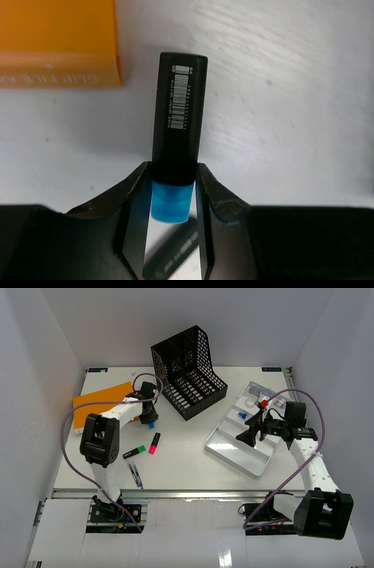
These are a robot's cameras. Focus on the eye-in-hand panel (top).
### In this picture, how far from the camera is the point at (117, 250)?
A. 6.8 centimeters B. 4.1 centimeters C. 11.4 centimeters D. 2.5 centimeters
A.

### What is the true 3D distance from the highlighter located at (178, 117) to the point at (253, 69)?
A. 4.2 centimeters B. 6.3 centimeters
B.

### How far off is the point at (102, 175) from whoever took this picture?
A. 36.2 centimeters B. 17.5 centimeters
B.

### The point at (248, 210) or the highlighter located at (178, 117), which one's closer?
A. the highlighter located at (178, 117) B. the point at (248, 210)
B.

### Do you think the point at (91, 41) or the point at (253, 69) is closer to the camera?
A. the point at (253, 69) B. the point at (91, 41)
B.

